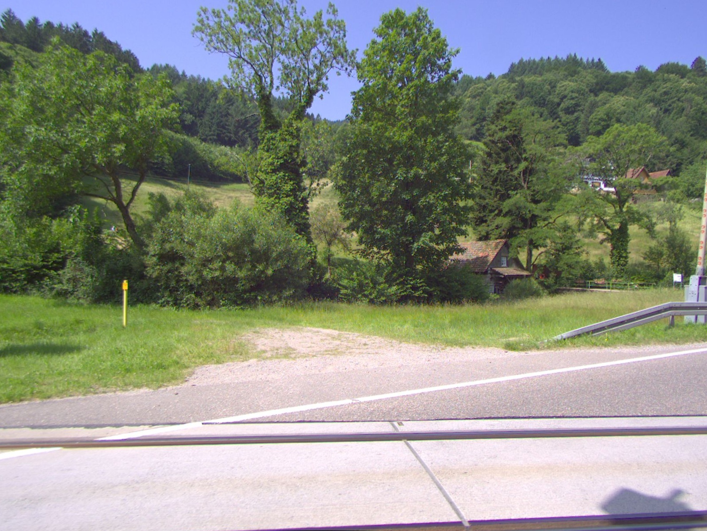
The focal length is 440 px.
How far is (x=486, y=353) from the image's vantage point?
24.5 feet

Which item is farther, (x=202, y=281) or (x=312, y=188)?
(x=312, y=188)

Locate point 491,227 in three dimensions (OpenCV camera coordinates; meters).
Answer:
(17.30, -4.57, 56.22)

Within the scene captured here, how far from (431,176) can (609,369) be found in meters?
25.6

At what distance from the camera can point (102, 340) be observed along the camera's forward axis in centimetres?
845

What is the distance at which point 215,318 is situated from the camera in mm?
15022

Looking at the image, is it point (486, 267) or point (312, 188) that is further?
point (486, 267)

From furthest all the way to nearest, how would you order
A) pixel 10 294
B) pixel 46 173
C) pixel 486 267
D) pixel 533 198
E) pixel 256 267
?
pixel 533 198
pixel 486 267
pixel 10 294
pixel 46 173
pixel 256 267

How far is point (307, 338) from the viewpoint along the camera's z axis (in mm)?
9063

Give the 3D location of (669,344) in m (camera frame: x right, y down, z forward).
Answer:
(5.99, 1.45, 8.63)

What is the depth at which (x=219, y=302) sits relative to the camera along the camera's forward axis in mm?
19518

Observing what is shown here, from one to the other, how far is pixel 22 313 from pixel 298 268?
35.1ft

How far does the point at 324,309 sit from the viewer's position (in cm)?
1840

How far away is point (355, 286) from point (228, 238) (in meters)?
11.5

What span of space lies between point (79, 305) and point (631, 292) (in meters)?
34.8

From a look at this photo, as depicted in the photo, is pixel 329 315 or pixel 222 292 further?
pixel 222 292

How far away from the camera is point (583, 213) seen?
58.9 metres

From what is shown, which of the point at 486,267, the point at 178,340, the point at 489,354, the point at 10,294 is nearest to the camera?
the point at 489,354

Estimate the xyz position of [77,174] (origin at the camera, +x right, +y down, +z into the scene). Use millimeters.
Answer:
(-14210, -4494, 21668)

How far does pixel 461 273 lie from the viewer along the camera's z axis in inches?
1180

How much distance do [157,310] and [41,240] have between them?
8.41 metres

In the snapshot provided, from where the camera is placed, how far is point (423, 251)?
29.4 metres

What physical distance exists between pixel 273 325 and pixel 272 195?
15.0m
